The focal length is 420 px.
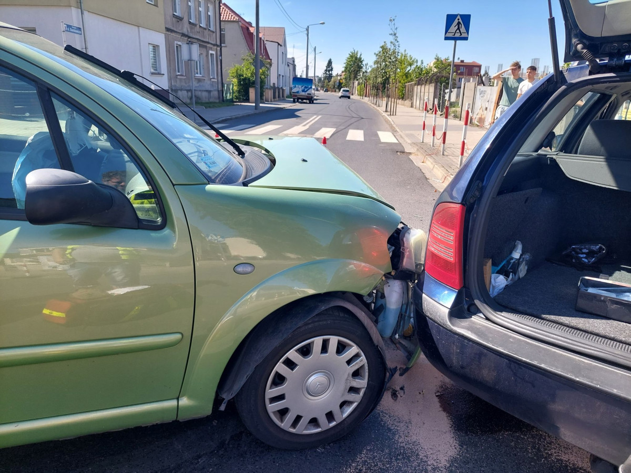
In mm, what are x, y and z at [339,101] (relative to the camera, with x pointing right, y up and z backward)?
(2904, 16021, -50281)

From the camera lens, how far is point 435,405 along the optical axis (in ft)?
8.11

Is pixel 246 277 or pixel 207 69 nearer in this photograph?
pixel 246 277

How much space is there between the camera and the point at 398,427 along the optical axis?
7.53 feet

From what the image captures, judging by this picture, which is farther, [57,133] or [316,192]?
[316,192]

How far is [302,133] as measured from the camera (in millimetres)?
15836

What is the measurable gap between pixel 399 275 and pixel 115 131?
1583mm

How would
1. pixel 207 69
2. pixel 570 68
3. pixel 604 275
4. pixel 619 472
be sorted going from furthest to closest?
pixel 207 69, pixel 604 275, pixel 570 68, pixel 619 472

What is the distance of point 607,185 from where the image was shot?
3.01 metres

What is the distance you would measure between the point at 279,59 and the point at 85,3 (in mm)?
48945

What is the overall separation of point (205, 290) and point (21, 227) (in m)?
0.69

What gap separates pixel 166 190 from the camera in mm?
1691

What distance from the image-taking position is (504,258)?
9.31 feet

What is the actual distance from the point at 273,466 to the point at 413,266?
1222 millimetres

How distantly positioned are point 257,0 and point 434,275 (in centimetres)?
2247

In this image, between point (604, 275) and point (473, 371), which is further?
point (604, 275)

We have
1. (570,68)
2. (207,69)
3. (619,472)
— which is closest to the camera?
(619,472)

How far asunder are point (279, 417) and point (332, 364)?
359 mm

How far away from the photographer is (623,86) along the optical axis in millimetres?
2652

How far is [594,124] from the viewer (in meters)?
3.09

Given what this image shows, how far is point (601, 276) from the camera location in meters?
2.89

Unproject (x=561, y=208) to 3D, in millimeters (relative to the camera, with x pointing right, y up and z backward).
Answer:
(1907, 218, -3277)

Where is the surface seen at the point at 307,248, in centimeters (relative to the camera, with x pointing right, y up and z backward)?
(-3, -5, -185)
